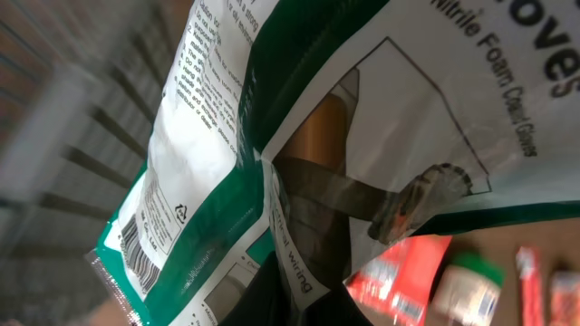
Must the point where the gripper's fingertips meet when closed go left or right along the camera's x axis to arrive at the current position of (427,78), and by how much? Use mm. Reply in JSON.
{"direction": "right", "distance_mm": 29}

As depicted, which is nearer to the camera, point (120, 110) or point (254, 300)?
point (254, 300)

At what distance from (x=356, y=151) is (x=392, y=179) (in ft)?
0.036

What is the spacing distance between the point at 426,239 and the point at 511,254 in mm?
155

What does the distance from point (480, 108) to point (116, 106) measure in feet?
0.915

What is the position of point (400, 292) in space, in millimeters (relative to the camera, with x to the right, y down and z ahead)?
(146, 176, 396)

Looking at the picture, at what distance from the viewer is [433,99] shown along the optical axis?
0.062 metres

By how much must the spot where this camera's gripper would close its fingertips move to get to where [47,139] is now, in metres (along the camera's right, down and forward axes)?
(-0.178, -0.051, 0.118)

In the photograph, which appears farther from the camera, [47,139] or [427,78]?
[47,139]

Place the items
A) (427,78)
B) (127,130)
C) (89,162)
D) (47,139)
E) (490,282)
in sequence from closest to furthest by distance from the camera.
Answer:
(427,78) → (47,139) → (89,162) → (127,130) → (490,282)

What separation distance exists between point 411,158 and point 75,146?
10.31 inches

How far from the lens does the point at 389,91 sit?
0.210 feet

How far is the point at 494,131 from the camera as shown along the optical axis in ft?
0.205

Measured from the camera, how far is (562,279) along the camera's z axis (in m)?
0.444

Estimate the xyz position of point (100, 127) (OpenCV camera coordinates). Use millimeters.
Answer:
(-164, -31, 250)

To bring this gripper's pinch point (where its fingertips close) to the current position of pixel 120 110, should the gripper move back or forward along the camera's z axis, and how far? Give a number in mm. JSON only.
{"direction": "forward", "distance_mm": 167}

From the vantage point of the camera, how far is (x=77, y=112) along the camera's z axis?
22.6 centimetres

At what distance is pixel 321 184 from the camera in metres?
0.073

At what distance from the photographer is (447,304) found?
37.4 cm

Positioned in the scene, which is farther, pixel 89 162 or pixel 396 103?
pixel 89 162

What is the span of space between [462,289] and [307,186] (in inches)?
15.71

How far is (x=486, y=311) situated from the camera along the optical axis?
0.361 m

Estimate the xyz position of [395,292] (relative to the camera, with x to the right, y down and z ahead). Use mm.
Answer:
(140, 176, 396)

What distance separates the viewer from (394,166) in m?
0.069

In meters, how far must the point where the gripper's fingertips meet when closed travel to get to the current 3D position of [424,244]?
0.383

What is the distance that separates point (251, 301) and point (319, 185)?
31 mm

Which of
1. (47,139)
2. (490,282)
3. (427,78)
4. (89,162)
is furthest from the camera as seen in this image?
(490,282)
